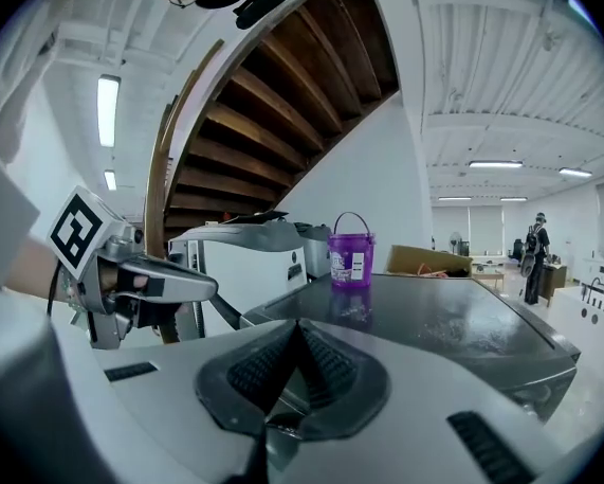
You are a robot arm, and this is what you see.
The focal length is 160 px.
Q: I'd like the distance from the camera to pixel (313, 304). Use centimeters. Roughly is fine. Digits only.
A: 37
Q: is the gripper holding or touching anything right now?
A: no, nothing that I can see
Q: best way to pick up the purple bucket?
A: Grab it by the thin handle arching over the top and lift straight up, keeping it level.
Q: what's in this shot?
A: A wrist-level view of a bright white room with a purple bucket and an open cardboard box on a dark scuffed surface, a wooden staircase overhead, robotic hardware with a black and white marker on the left, and a person standing in the background on the right.
